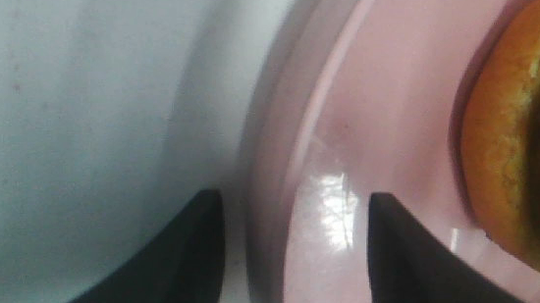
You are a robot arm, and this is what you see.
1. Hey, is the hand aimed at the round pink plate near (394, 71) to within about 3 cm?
No
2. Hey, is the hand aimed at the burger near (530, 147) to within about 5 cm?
No
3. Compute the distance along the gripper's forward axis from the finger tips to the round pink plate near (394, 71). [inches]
1.6 in
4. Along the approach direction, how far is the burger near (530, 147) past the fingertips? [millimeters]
33 mm
